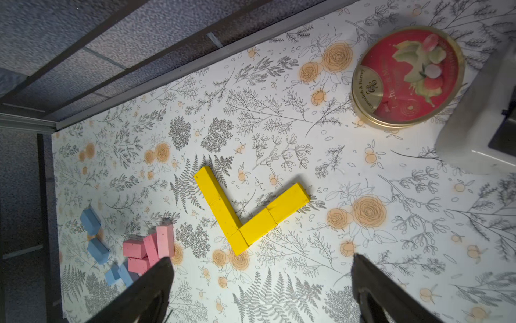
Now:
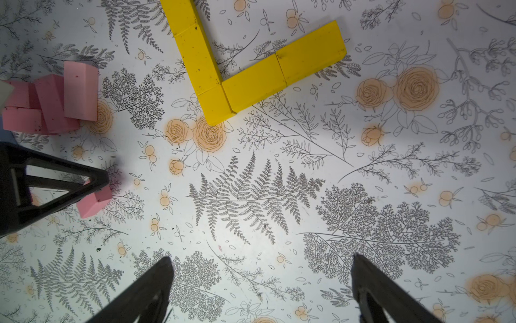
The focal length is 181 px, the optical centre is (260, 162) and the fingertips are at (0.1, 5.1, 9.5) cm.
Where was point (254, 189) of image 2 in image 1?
[275, 295]
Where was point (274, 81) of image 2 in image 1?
[269, 224]
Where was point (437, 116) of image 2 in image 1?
[392, 229]
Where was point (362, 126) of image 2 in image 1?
[338, 242]
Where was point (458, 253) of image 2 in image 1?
out of view
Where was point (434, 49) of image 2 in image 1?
[372, 183]
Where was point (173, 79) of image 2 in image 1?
[212, 224]
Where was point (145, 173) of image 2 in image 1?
[205, 288]
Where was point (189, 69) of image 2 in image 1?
[220, 223]
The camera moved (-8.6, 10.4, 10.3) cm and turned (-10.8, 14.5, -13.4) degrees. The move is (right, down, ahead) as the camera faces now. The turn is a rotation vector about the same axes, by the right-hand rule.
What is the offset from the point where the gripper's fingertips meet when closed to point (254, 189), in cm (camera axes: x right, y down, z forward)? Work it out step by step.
Match in image 1: (275, 295)
Lens distortion: small, but non-square pixels can throw off triangulation
Depth by eye ≈ 21.1 cm
Right of the camera ≈ -0.7 cm
Down from the camera ≈ 2.9 cm
From the fingertips = (right, down, depth) − fingertips = (-0.7, 2.9, 21.1) − (0.1, 5.1, 9.5) = (-0.8, -2.2, 11.6) cm
Between the fingers? no
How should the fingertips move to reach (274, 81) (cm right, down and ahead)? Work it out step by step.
Match in image 1: (269, 224)
Lens distortion: small, but non-square pixels can throw off triangulation
Depth by eye ≈ 18.2 cm
Right of the camera ≈ 1.4 cm
Down from the camera ≈ -7.5 cm
From the fingertips = (right, down, depth) − fingertips = (1.4, -7.5, 18.2) − (0.1, 5.1, 9.5) = (1.3, -12.6, 8.7) cm
Between the fingers? no
